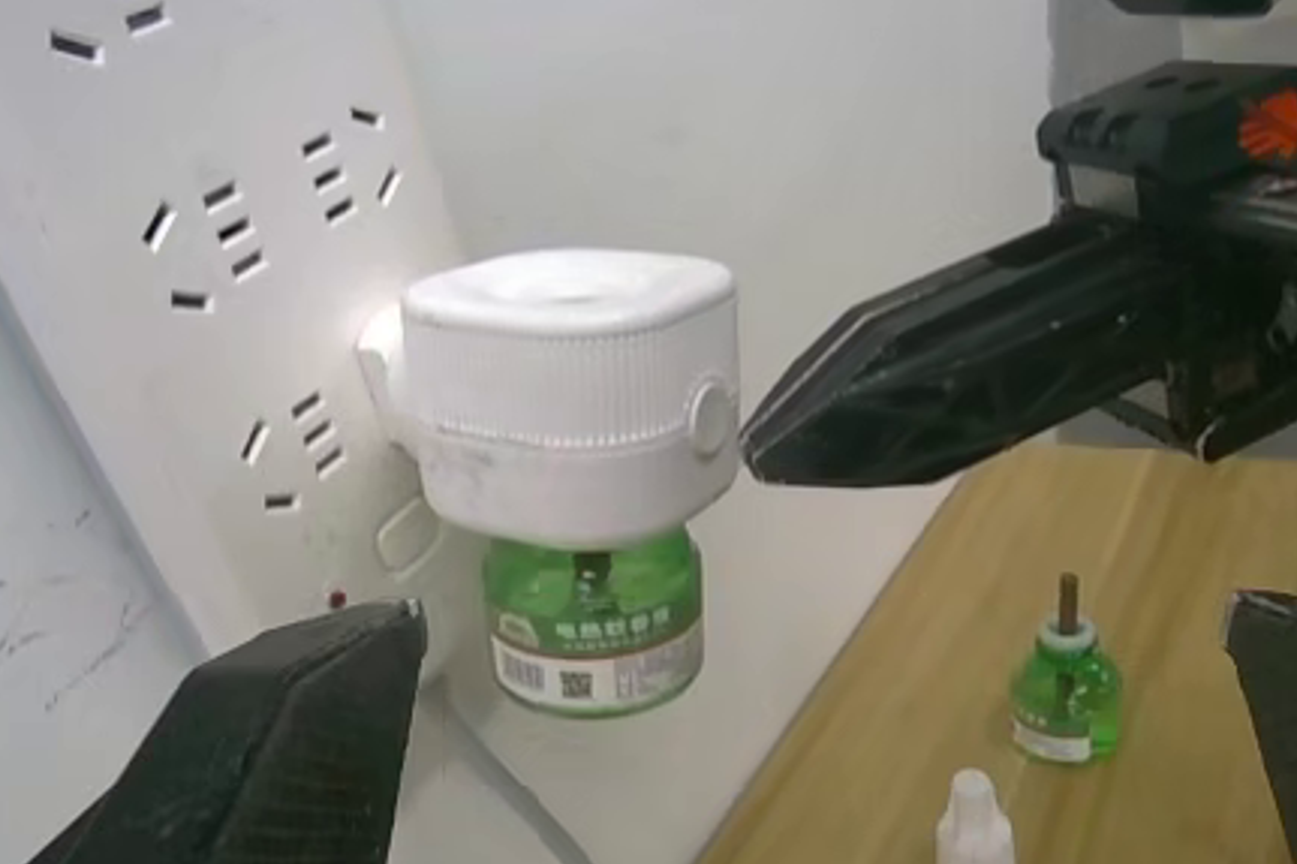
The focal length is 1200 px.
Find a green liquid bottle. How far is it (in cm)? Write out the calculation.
Position in the image: (585, 627)
Endpoints: (489, 634), (702, 617)
Span in pixels = √((702 − 489)² + (634 − 617)²) = 214 px
Real span ≈ 4.1 cm
Distance = focal length × real span / span in pixels = 1200 × 4.1 / 214 = 23.0 cm
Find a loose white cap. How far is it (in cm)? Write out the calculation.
Position in the image: (976, 835)
Endpoints: (937, 832), (1012, 832)
Span in pixels = 1012 − 937 = 75 px
Real span ≈ 2.6 cm
Distance = focal length × real span / span in pixels = 1200 × 2.6 / 75 = 41.6 cm
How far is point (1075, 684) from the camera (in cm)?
45.4
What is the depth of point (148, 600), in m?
0.23
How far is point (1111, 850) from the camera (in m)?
0.43
